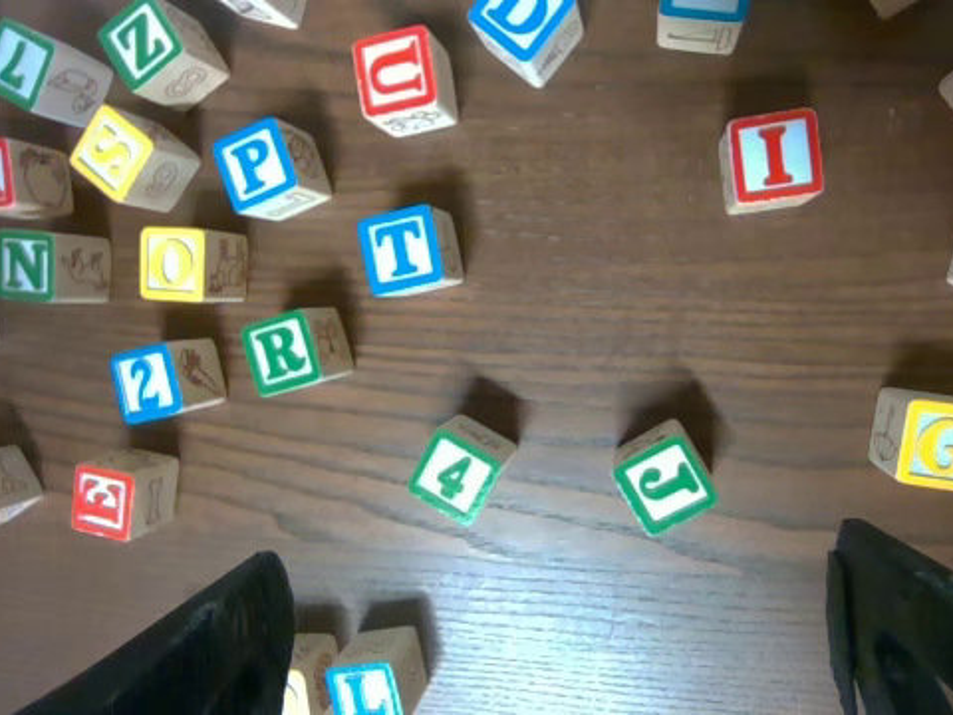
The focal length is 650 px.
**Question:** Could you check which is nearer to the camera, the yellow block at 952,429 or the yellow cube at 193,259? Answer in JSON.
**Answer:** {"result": "yellow block"}

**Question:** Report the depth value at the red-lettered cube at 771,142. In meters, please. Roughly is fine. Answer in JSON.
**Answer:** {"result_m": 0.22}

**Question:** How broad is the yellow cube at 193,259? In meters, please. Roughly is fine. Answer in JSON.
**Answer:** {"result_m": 0.03}

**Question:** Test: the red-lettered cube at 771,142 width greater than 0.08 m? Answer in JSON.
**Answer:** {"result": false}

